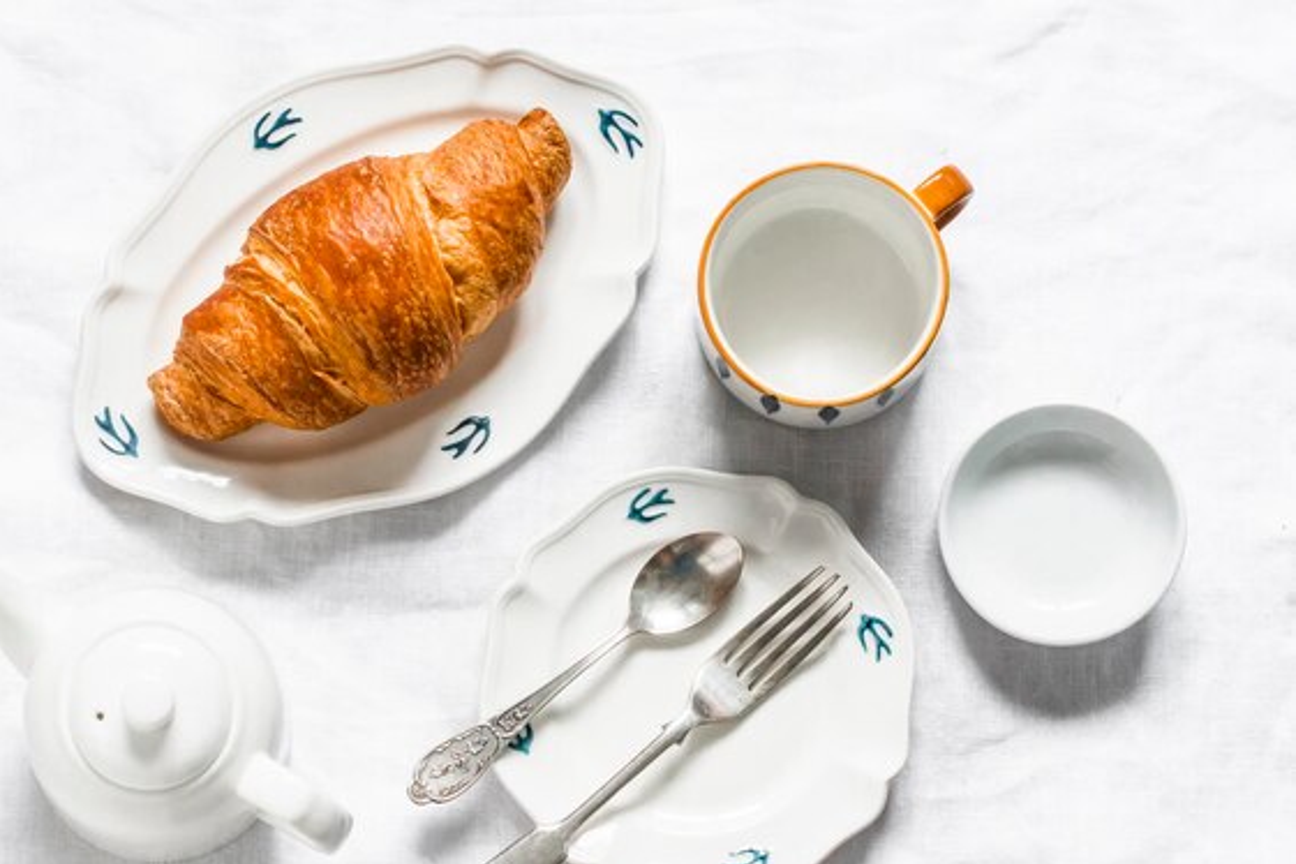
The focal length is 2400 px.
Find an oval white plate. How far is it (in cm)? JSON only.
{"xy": [481, 377], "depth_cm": 83.9}
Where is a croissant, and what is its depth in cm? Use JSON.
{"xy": [366, 285], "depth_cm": 78.9}
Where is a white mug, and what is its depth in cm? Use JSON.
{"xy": [825, 289], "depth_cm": 82.1}
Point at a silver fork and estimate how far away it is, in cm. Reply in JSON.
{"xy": [708, 705], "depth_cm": 82.2}
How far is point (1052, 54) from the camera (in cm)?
85.5
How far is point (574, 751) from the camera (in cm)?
83.0
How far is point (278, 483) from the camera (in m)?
0.832
